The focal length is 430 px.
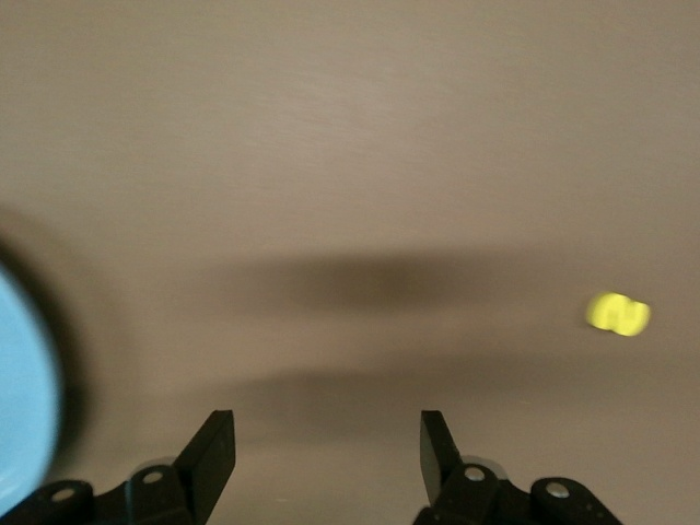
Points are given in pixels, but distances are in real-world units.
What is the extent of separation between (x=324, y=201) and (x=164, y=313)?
4.13 inches

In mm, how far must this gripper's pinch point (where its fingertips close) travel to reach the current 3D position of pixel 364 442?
82

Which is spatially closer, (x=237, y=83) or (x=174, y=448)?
(x=237, y=83)

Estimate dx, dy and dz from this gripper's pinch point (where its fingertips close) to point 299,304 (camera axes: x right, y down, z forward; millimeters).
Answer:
(-18, -43, 60)

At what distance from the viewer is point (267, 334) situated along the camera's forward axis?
227mm

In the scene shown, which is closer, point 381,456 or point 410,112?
point 410,112

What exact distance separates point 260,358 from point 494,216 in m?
0.144

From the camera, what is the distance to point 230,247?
220 millimetres

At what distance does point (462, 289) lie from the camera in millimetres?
220

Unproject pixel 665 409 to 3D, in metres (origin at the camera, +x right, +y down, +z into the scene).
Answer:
(0.170, 0.077, 0.229)

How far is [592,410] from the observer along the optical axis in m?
0.230

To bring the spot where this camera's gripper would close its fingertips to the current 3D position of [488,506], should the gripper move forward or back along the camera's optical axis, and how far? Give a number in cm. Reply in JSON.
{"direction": "back", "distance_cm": 6.6}

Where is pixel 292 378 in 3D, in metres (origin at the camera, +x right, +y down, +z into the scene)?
(-0.033, 0.061, 0.231)

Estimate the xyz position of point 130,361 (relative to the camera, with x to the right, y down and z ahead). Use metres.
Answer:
(-0.122, 0.052, 0.231)

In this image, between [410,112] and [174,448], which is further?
[174,448]

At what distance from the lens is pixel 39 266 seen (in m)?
0.223

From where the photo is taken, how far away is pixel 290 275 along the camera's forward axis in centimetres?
22.1

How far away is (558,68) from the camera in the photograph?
0.201 m

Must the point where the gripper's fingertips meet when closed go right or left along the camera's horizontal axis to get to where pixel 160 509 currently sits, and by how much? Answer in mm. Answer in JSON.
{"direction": "left", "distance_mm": 32}

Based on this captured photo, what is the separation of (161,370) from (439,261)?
162 millimetres

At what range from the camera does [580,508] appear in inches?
3.76

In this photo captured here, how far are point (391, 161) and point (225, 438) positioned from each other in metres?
0.143

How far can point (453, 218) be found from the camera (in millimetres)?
214

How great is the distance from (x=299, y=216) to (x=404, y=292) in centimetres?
6.7

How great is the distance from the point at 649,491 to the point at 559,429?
0.213 feet
